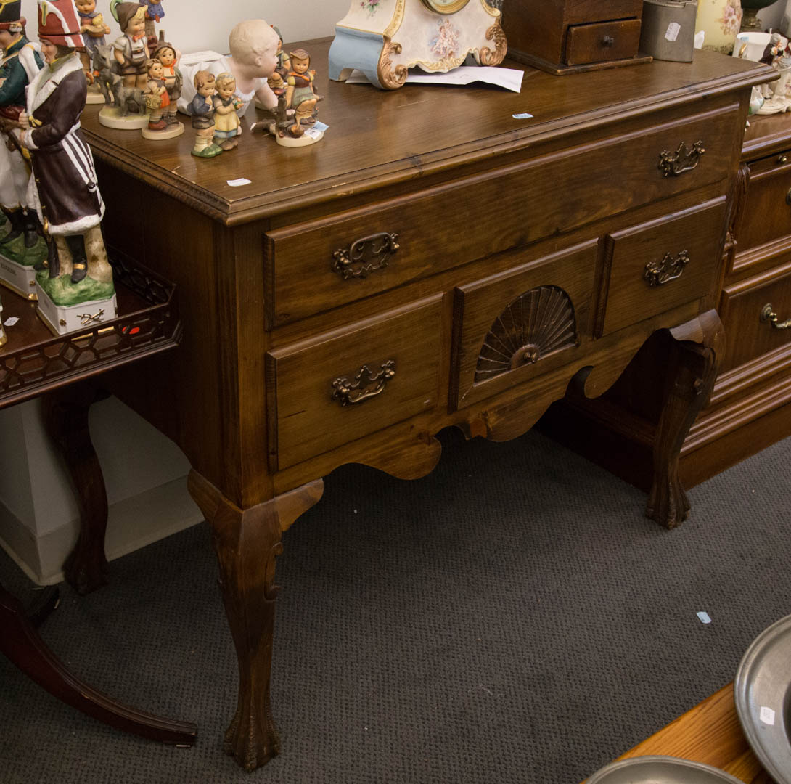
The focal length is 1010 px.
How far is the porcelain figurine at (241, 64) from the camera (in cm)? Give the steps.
Endpoints: (179, 65), (276, 65)
True size ≈ 13.1 cm
Apparent size = 276 − 179 = 97 px
Distance from the camera = focal length × true size / apparent size = 1010 × 13.1 / 97 = 136.4 cm
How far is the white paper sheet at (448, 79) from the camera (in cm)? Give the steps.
Endpoints: (352, 71), (523, 80)
True size ≈ 27.3 cm
Apparent size = √((523 − 352)² + (80 − 71)²) = 171 px
Distance from the camera = focal length × true size / apparent size = 1010 × 27.3 / 171 = 161.2 cm
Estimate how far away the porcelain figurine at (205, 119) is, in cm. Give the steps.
Endpoints: (200, 70), (207, 158)
True size ≈ 11.2 cm
Apparent size = √((207 − 200)² + (158 − 70)²) = 88 px
Distance from the camera = focal length × true size / apparent size = 1010 × 11.2 / 88 = 128.5 cm
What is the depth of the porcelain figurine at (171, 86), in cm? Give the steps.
Endpoints: (161, 41), (177, 121)
True size ≈ 10.8 cm
Apparent size = √((177 − 161)² + (121 − 41)²) = 82 px
Distance from the camera = focal length × true size / apparent size = 1010 × 10.8 / 82 = 133.0 cm
